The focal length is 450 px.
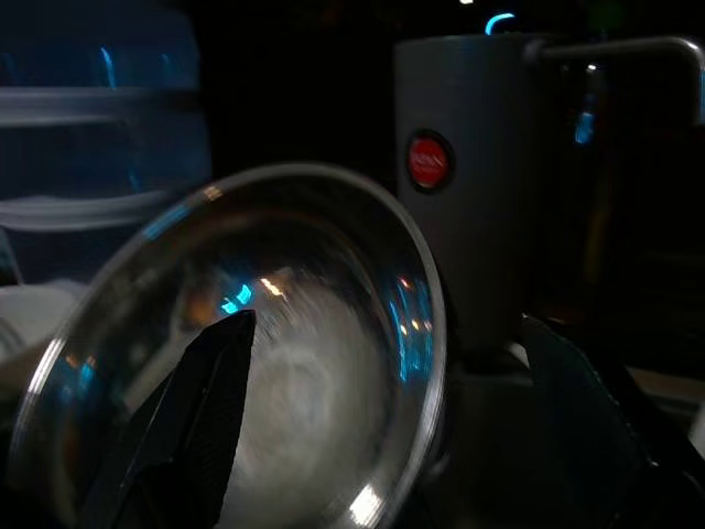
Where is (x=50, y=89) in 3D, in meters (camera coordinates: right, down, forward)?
(-0.285, -0.157, 0.409)

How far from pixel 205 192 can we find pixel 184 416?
119 mm

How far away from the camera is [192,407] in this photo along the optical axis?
0.07 m

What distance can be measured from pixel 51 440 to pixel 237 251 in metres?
0.09

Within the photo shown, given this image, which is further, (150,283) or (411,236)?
(150,283)

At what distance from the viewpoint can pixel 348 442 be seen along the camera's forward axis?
154 millimetres

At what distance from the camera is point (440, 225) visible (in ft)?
1.11

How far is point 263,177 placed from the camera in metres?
0.17

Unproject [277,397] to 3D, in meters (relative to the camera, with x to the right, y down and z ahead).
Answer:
(-0.030, 0.055, 0.173)

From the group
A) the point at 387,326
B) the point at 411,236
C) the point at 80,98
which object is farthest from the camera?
the point at 80,98

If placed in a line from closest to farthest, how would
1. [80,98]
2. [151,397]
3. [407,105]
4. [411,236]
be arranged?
[151,397] → [411,236] → [407,105] → [80,98]

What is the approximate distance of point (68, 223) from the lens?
17.05 inches

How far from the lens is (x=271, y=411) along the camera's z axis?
17.0 cm

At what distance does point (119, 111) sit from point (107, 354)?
34.2 cm

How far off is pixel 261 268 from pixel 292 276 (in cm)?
1.5

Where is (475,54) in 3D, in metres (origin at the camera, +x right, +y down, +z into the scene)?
(0.078, -0.131, 0.283)

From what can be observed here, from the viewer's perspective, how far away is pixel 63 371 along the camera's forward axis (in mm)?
166

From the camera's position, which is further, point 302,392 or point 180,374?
point 302,392

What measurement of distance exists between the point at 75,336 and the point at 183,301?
4.1 cm

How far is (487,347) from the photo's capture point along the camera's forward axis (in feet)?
1.23

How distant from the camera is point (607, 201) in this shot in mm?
354

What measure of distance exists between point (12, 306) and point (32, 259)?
4.04 inches
